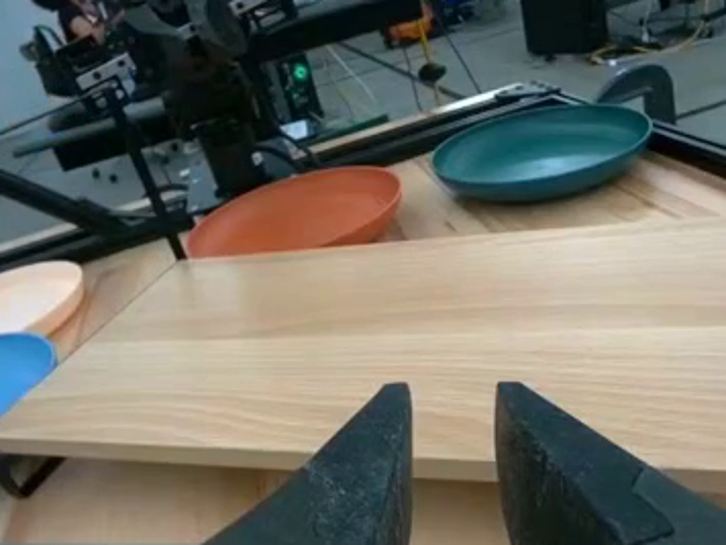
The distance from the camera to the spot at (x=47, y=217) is 74.9 centimetres.
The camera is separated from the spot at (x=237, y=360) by 34.8 centimetres.
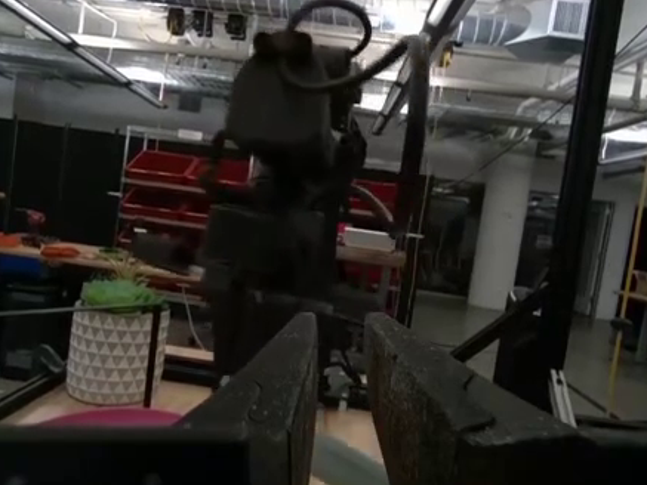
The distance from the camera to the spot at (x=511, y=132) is 465.2 centimetres.
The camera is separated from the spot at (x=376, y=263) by 270.4 centimetres.
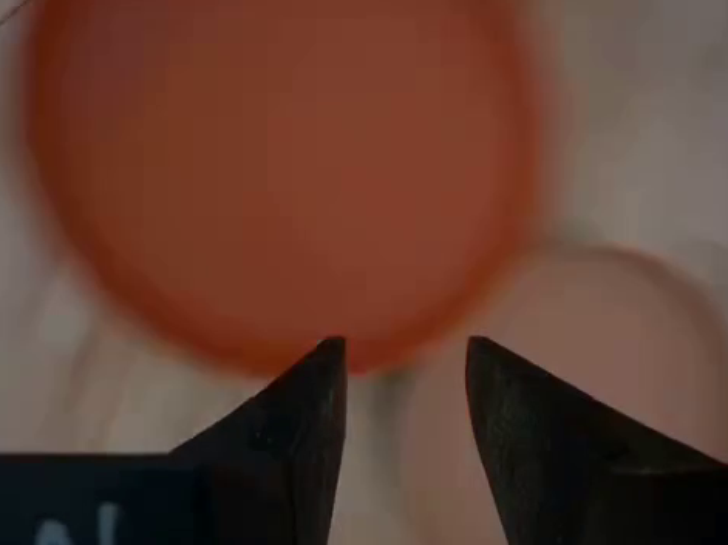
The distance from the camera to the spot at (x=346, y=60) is 22.1 centimetres.
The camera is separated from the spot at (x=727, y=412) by 25.4 centimetres.
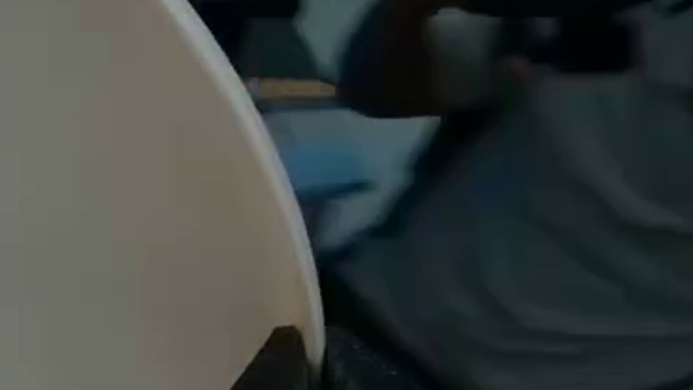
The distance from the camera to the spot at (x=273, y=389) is 7.7 centimetres.
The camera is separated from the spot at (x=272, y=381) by 7.9 centimetres.
